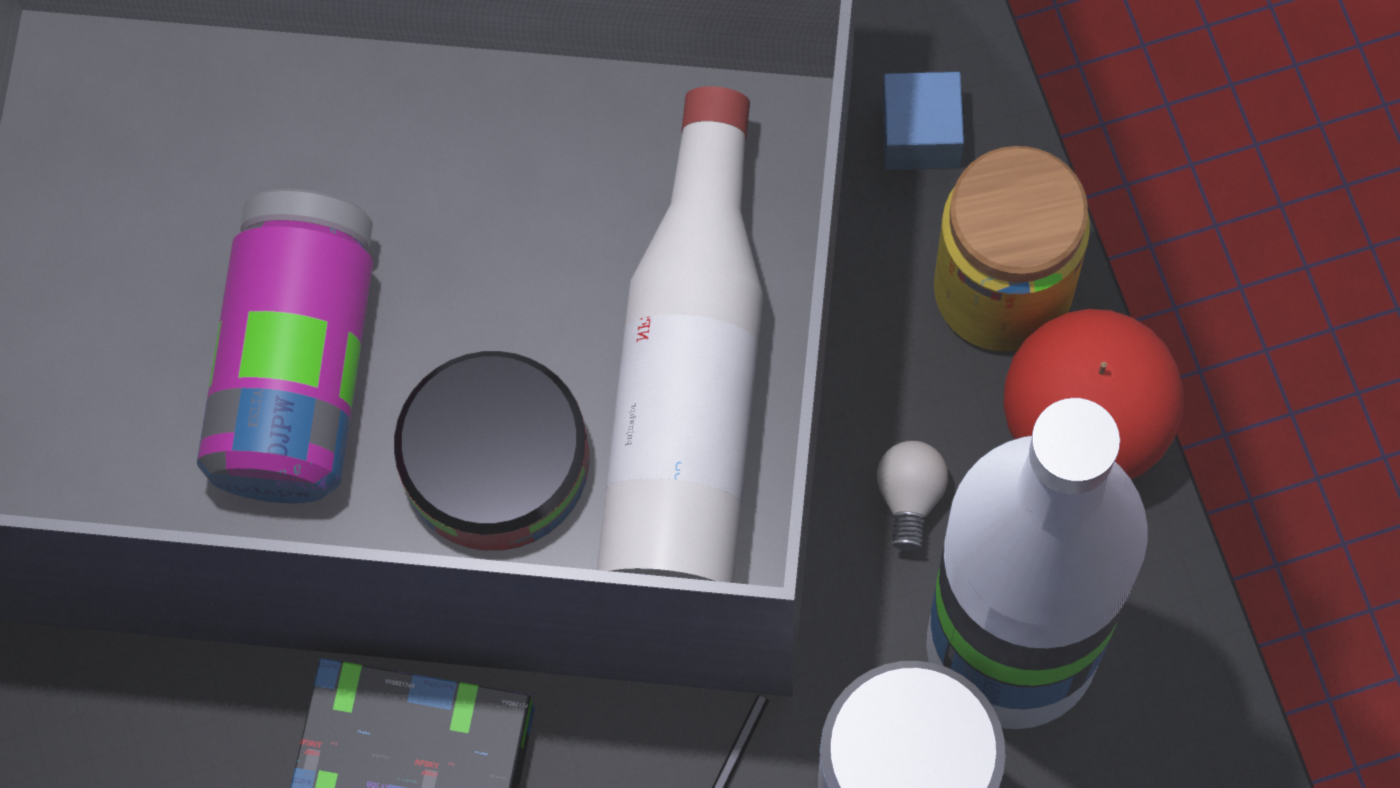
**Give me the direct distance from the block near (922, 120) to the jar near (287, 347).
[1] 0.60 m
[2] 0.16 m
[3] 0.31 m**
3

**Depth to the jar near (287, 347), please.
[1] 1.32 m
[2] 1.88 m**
1

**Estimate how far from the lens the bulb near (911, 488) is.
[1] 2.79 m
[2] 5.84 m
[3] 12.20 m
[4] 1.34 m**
4

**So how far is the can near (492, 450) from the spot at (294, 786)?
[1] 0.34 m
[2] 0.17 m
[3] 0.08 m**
2

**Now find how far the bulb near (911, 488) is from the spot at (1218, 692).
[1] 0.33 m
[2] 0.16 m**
2

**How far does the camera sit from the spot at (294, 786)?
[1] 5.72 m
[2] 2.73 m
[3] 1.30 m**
3

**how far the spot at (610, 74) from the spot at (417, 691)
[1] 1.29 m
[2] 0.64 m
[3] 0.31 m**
3

